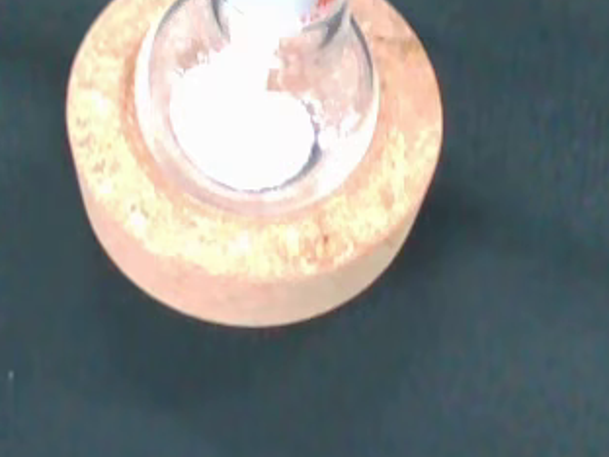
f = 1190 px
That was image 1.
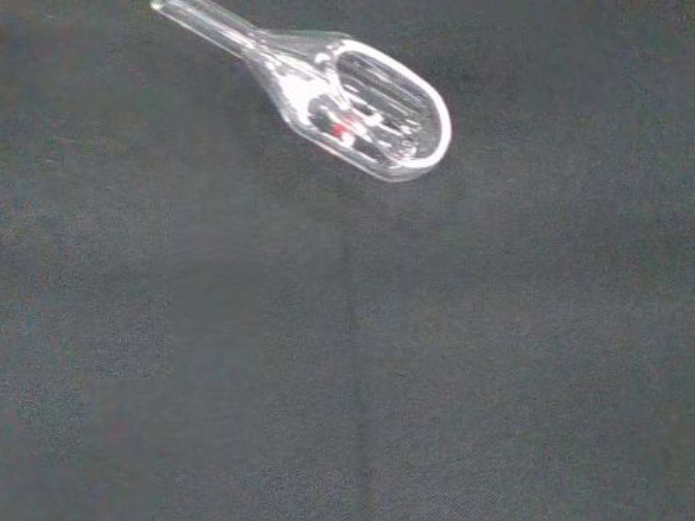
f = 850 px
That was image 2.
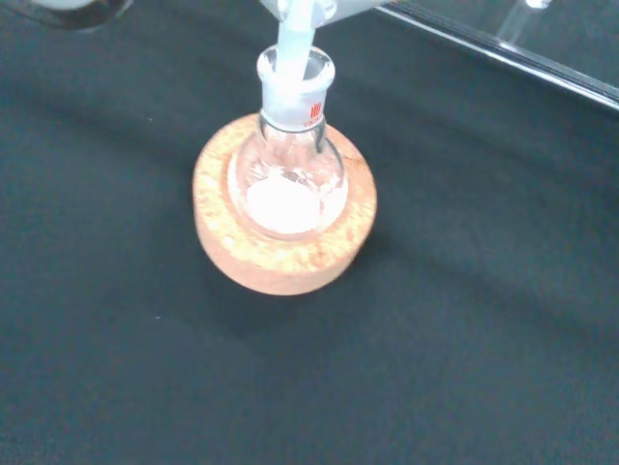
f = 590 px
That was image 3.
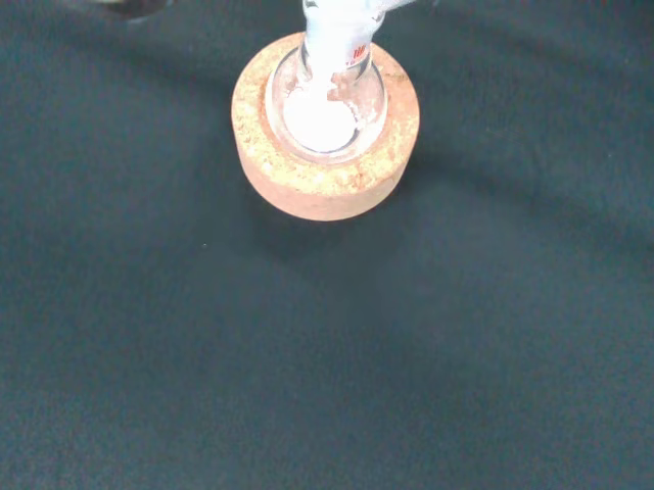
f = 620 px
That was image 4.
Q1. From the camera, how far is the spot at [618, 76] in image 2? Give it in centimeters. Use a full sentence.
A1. The camera is separated from the spot at [618, 76] in image 2 by 33.3 centimetres.

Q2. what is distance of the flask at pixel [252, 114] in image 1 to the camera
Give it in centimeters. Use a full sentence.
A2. The depth of the flask at pixel [252, 114] in image 1 is 23.3 centimetres.

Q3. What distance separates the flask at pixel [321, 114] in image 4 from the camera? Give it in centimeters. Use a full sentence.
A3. The flask at pixel [321, 114] in image 4 has a depth from the camera of 24.4 centimetres.

